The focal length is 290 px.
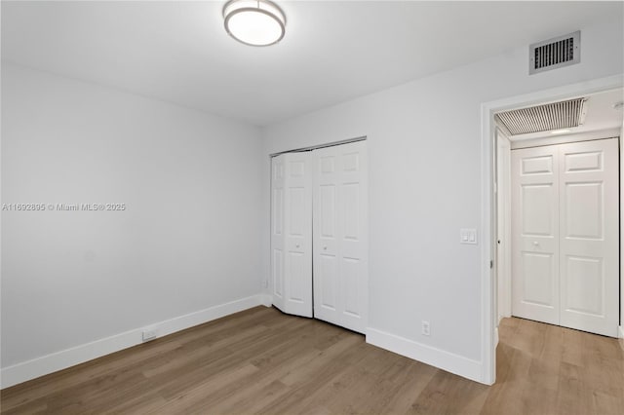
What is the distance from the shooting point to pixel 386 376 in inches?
97.3

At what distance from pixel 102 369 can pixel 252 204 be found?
8.06 feet

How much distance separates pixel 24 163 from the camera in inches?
98.5

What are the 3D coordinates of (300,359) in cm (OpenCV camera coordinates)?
(-11, 145, 276)

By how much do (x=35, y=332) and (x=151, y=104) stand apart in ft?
7.97

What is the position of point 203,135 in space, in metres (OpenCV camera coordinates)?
(-1.39, -0.92, 3.71)

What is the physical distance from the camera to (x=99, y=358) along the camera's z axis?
9.21 ft

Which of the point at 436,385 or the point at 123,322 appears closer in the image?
the point at 436,385

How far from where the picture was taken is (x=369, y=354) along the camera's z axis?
2.86 m

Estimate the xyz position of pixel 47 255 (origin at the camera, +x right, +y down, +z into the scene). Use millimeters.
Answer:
(-2365, 431, 2594)

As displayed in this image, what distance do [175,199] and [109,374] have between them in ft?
5.94

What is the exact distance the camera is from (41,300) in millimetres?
2559

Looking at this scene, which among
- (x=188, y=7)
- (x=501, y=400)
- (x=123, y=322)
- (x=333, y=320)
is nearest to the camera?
(x=188, y=7)

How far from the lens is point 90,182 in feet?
9.30

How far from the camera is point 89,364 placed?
2.71 metres

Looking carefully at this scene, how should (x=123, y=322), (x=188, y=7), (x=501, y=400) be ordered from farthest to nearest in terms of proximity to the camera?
(x=123, y=322) > (x=501, y=400) > (x=188, y=7)

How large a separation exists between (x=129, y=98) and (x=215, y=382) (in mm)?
2922

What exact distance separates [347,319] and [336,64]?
2.71 metres

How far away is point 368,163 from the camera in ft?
10.4

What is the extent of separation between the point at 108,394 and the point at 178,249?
1.53 m

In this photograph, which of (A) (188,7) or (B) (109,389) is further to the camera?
(B) (109,389)

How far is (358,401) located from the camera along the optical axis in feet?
7.05
